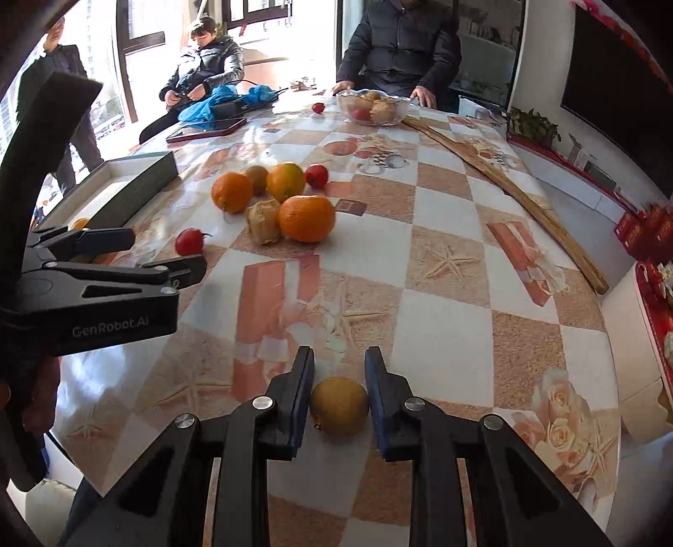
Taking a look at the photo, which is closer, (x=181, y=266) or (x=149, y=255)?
(x=181, y=266)

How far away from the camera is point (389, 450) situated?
2.55 inches

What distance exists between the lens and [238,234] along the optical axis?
0.186 meters

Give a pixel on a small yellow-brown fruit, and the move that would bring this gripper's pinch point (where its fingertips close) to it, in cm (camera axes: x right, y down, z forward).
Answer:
(339, 406), offset (-0.1, 1.1, -3.3)

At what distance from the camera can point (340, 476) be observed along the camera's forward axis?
0.304 ft

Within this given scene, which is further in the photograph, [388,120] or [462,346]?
[388,120]

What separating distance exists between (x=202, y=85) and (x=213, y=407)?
1.539 m

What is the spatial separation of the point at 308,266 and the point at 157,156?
0.286 metres

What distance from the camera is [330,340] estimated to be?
13.6cm

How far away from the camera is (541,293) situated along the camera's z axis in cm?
15.5

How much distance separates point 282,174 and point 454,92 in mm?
1764

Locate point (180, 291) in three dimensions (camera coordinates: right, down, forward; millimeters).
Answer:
(-108, 3, 152)

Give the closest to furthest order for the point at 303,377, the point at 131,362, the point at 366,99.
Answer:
the point at 303,377 → the point at 131,362 → the point at 366,99

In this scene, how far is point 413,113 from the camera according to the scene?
43.9 cm

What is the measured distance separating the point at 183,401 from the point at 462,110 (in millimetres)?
1812

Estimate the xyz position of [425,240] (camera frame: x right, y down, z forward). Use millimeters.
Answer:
(65, -35, 186)

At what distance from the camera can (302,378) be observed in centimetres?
9.6

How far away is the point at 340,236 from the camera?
0.186 m
